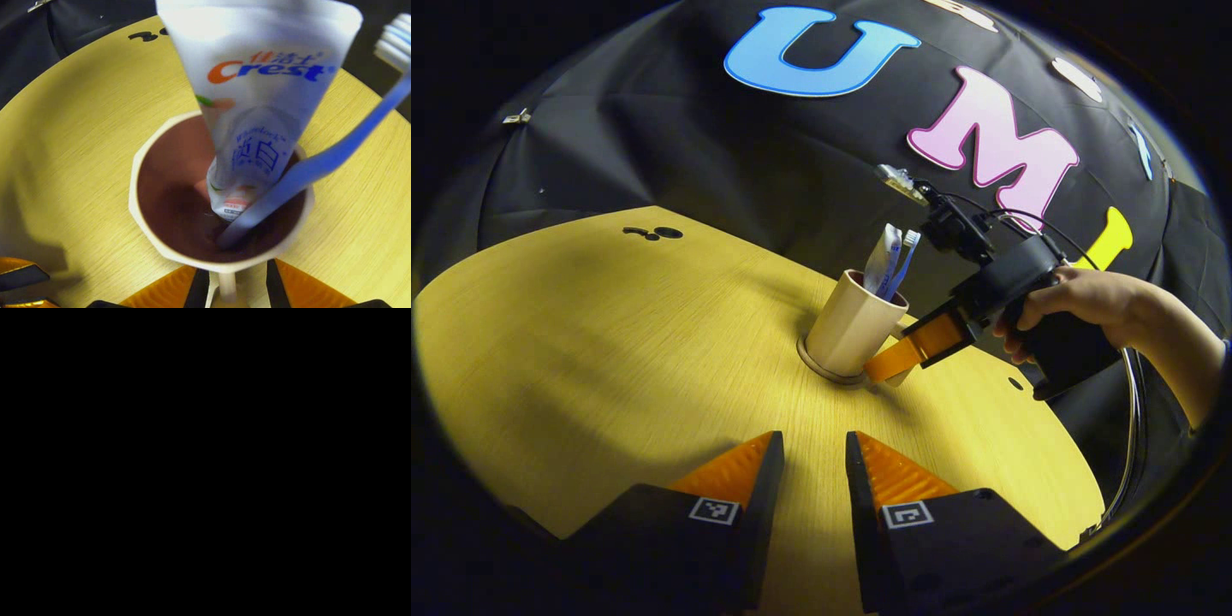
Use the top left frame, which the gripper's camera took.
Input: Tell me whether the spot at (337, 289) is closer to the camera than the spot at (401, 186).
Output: Yes.
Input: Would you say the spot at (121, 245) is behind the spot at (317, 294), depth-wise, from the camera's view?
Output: Yes.
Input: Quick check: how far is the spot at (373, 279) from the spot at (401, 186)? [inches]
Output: 4.9 inches.
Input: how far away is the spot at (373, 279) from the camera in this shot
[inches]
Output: 4.6 inches.
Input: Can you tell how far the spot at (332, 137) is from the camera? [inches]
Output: 7.7 inches.
